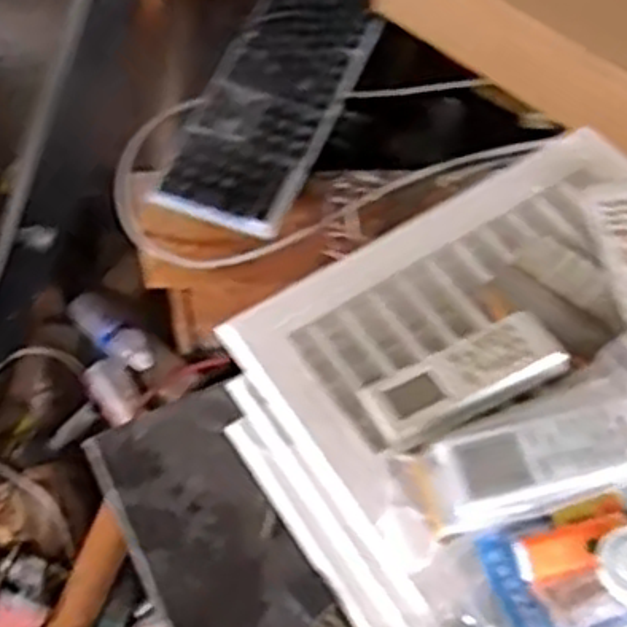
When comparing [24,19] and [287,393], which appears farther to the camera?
[24,19]

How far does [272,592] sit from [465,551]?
0.517ft

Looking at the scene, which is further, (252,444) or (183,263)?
(183,263)

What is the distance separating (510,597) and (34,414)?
48.12 inches

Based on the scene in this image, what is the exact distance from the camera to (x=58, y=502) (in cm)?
151.0

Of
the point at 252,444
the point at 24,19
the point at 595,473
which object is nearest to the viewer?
the point at 595,473

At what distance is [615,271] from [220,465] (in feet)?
1.038

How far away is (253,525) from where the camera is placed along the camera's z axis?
0.708m

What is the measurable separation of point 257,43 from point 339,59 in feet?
0.283

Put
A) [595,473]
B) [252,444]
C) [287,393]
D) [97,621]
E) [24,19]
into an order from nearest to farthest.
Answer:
[595,473], [287,393], [252,444], [97,621], [24,19]

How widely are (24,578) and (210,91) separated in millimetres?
776

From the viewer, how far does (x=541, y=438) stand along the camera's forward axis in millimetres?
579

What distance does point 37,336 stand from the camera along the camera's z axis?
5.663 feet

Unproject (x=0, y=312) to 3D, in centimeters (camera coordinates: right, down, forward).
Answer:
(-45.6, -0.1, 143.0)

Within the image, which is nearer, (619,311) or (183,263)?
(619,311)

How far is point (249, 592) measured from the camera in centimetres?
68.4

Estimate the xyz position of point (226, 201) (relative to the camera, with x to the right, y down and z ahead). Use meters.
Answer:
(-0.081, -0.105, 0.913)

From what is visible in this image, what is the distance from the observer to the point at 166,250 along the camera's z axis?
1.017m

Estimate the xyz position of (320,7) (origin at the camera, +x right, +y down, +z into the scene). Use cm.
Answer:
(0.8, -32.2, 102.4)

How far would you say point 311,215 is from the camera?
947 millimetres

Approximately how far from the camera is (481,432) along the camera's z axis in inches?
23.12

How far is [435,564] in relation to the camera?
57.2 centimetres

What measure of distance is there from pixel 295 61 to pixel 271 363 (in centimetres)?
44.6
